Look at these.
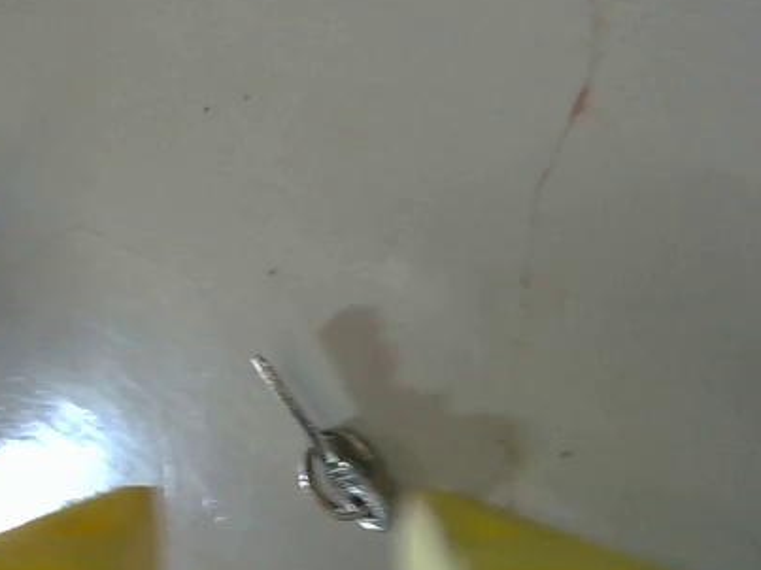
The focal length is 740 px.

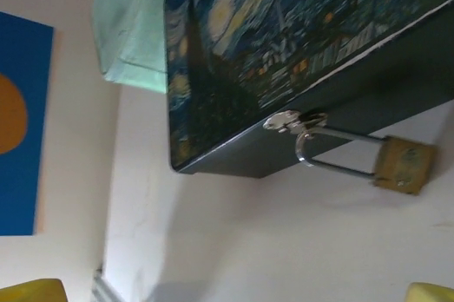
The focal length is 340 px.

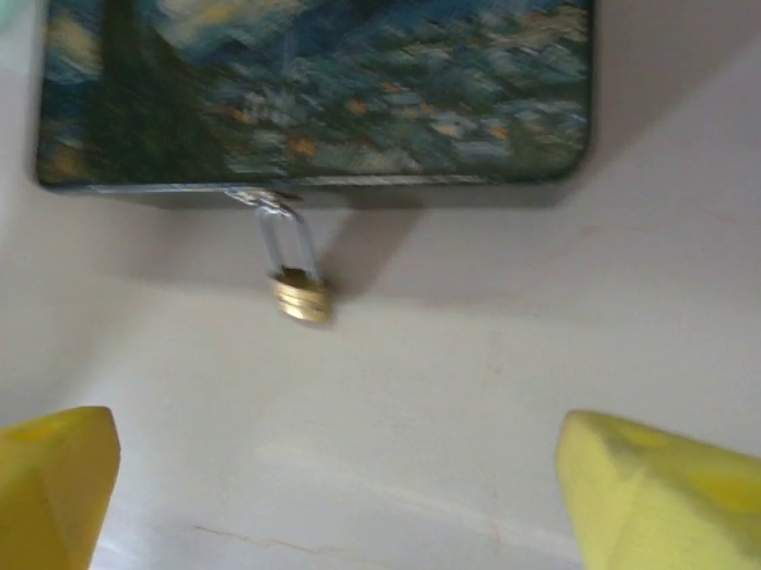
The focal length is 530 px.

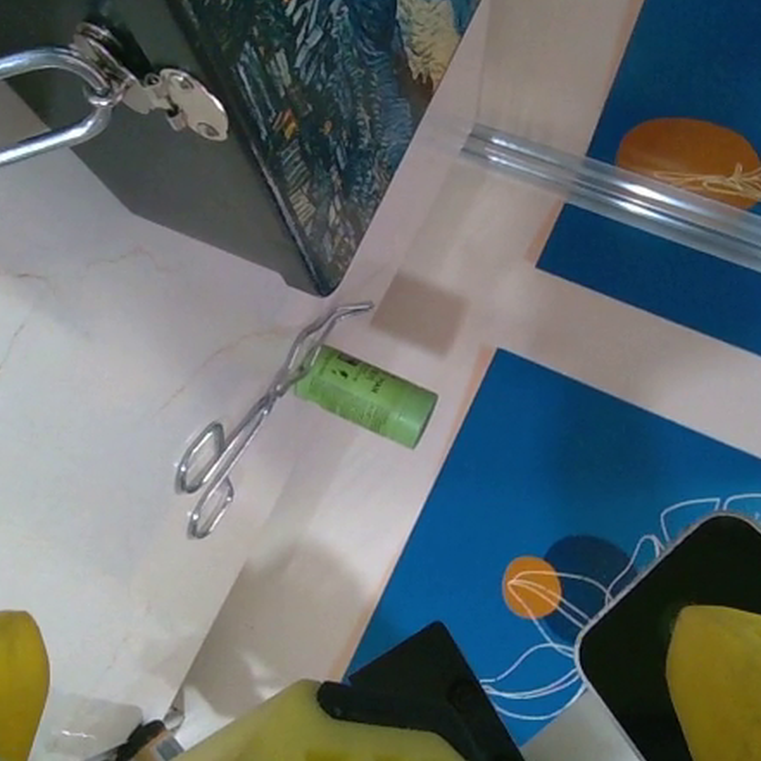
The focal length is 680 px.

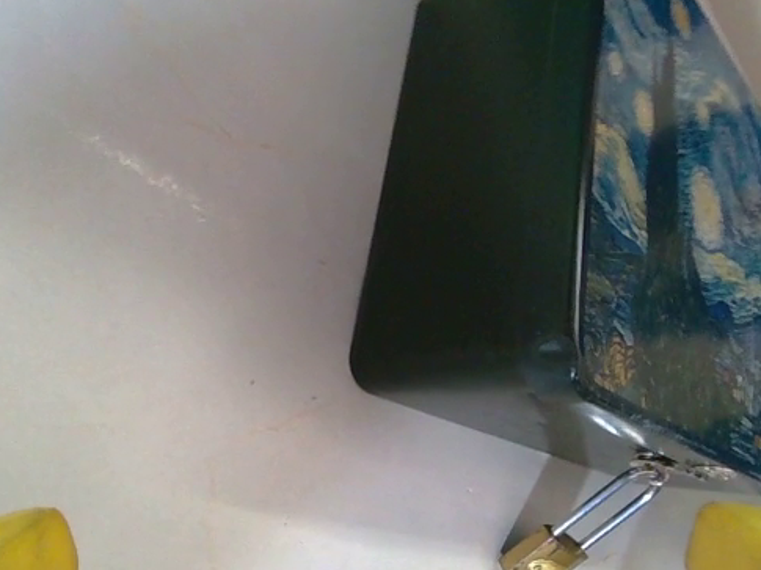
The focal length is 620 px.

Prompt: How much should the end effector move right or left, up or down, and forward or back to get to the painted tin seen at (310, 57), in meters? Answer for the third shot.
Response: left 0.011 meters; up 0.046 meters; forward 0.138 meters

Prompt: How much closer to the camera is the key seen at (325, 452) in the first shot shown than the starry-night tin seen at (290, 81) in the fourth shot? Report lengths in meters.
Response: 0.032 meters

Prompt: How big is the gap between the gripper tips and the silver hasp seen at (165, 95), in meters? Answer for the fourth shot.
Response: 0.112 meters

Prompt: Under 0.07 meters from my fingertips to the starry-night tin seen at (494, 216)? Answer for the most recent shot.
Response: no

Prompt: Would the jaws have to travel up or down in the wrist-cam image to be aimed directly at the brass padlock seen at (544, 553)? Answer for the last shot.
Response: down

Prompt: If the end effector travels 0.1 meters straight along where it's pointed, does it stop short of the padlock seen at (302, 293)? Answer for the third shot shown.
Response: yes

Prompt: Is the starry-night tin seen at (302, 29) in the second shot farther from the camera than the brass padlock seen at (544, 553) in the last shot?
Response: no

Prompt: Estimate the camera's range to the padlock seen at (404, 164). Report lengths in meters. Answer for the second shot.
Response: 0.185 meters

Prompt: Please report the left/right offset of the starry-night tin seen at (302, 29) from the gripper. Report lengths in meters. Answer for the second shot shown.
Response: right 0.032 meters

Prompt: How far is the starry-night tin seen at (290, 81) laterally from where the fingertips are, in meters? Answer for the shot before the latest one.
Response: left 0.015 meters

